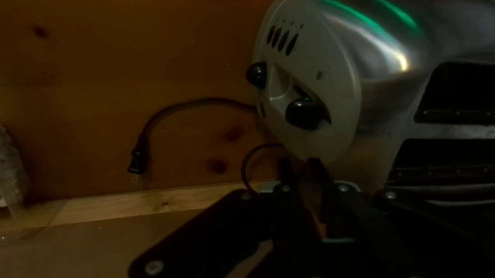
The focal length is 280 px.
| required jaw opening for the lever at pixel [305, 113] | 0.9 inches. |
| the black dial at pixel [257, 75] z distance from camera | 9.8 inches. |
| measured distance the black dial at pixel [257, 75] to the lever at pixel [305, 113] | 3.3 inches. |
| width of the black dial at pixel [257, 75] | 0.8 inches. |
| the lever at pixel [305, 113] camera distance | 7.0 inches. |
